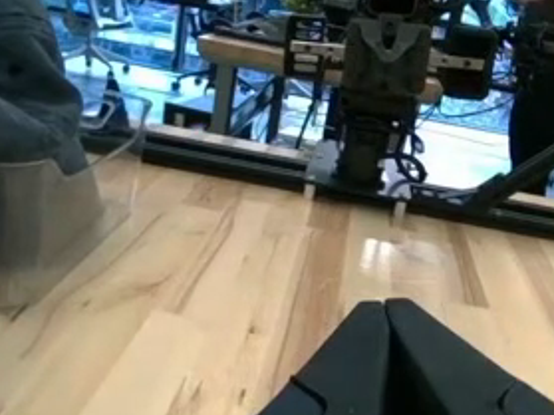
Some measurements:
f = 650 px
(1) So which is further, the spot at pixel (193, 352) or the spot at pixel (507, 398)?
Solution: the spot at pixel (193, 352)
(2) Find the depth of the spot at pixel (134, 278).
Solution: 511 mm
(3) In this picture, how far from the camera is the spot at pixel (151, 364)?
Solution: 407 mm
